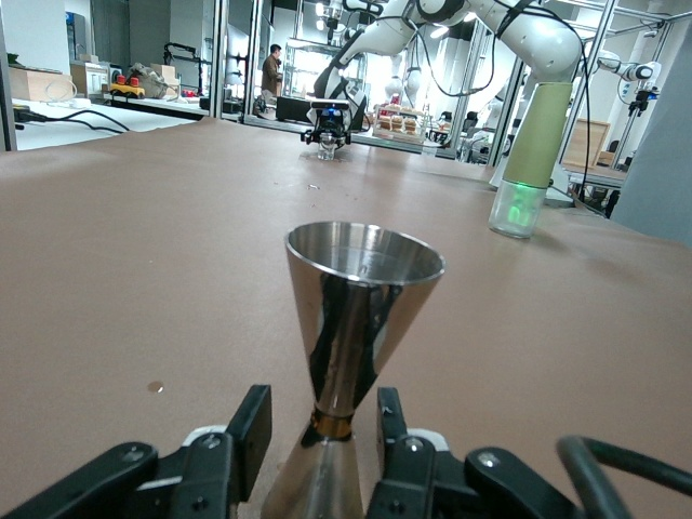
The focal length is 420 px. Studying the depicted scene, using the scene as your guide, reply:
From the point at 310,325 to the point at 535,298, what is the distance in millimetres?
372

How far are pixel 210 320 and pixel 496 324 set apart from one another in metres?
0.237

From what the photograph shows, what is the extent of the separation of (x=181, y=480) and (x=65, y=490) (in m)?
0.027

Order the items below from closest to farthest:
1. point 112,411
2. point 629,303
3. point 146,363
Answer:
point 112,411
point 146,363
point 629,303

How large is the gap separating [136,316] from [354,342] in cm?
21.4

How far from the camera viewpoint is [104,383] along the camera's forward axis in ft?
0.716

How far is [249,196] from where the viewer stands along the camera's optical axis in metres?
0.634

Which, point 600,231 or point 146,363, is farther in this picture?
point 600,231

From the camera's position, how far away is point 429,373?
0.913 feet

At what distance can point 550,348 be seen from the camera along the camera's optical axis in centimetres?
34.0

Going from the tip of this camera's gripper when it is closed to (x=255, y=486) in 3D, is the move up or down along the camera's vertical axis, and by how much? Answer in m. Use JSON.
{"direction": "down", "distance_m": 0.033}

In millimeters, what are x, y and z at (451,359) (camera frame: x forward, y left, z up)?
(299, -73, -68)

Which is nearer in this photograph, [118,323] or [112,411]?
[112,411]

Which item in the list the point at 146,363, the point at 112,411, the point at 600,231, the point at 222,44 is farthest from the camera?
the point at 222,44

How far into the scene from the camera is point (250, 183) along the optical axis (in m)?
0.725

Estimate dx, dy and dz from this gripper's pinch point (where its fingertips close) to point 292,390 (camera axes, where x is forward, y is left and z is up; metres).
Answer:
(0.074, 0.022, -0.010)

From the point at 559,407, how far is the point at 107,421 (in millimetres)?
260

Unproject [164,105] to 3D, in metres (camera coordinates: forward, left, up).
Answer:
(2.172, 0.962, 0.828)

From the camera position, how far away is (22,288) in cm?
29.0

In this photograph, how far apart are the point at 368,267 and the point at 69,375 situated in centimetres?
18.0

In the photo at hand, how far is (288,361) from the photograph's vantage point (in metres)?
0.264

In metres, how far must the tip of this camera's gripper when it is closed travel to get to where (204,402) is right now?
0.085

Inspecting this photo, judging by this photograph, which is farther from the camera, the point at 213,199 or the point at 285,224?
the point at 213,199

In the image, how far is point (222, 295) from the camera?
12.95 inches

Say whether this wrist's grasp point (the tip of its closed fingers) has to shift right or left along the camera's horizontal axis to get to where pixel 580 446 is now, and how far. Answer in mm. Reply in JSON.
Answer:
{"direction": "right", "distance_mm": 71}

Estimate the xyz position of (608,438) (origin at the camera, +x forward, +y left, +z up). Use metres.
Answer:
(0.246, -0.153, -0.103)

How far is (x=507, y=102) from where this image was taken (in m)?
1.694
